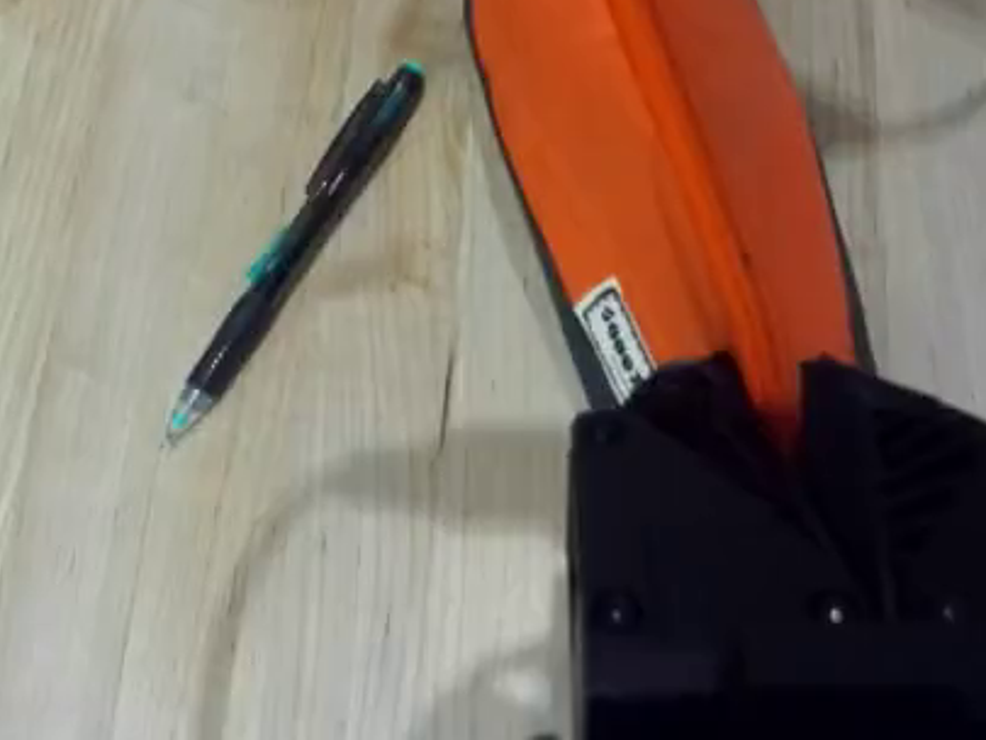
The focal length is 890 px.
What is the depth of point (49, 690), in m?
0.27
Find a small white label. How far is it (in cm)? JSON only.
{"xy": [602, 312], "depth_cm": 22.1}
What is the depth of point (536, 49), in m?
0.23
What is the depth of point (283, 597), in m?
0.27
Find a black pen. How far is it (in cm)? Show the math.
Location: (381, 115)
Endpoints: (166, 436), (415, 63)
Size in pixels = sqrt((415 - 166)^2 + (436 - 63)^2) = 448 px
True size: about 14.8 cm
Distance = focal length * true size / size in pixels = 890 * 14.8 / 448 = 29.4 cm
